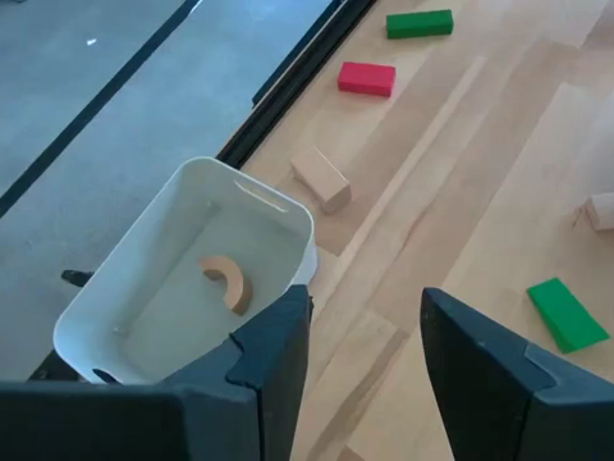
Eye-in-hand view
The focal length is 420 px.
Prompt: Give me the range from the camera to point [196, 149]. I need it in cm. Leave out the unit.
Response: 152.1

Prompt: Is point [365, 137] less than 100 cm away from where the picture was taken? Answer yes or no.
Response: Yes.

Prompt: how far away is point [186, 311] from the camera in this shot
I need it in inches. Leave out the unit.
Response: 15.7

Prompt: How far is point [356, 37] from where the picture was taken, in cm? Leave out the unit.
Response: 50.2

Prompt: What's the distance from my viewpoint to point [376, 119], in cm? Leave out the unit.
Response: 45.1

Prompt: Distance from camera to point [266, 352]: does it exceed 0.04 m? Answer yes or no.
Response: Yes.

